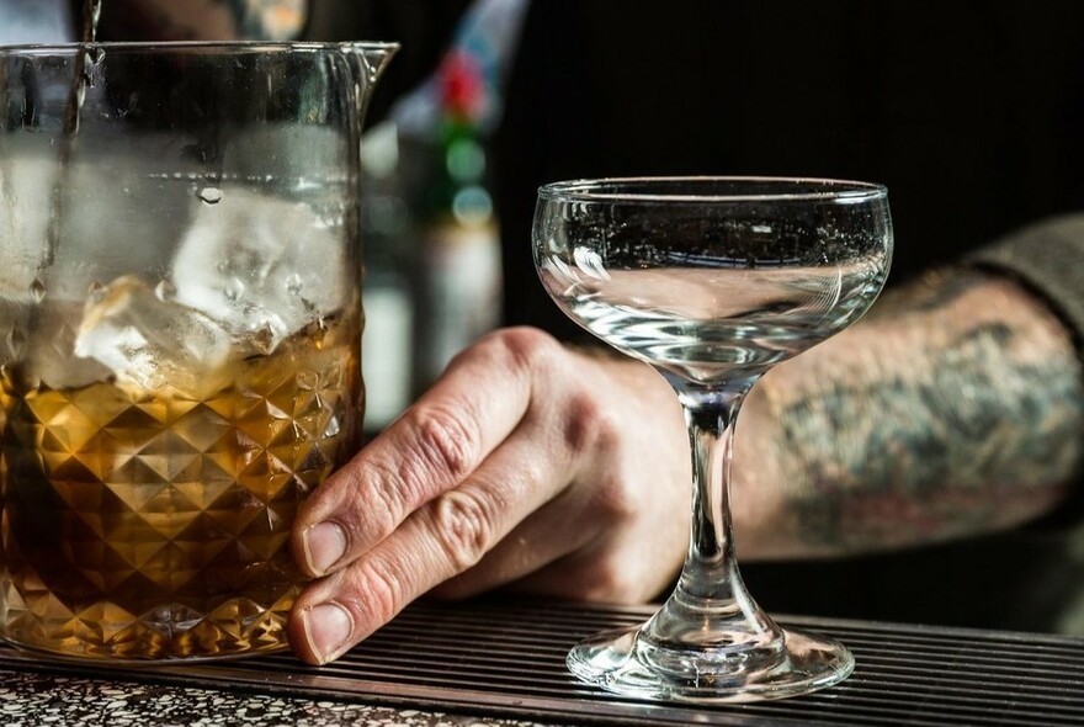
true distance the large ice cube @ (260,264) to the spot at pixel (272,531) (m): 0.070
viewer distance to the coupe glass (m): 0.540
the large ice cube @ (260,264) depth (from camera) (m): 0.570
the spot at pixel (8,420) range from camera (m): 0.591
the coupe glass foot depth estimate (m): 0.554
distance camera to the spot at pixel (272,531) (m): 0.583
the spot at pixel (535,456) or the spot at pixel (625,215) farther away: spot at pixel (535,456)
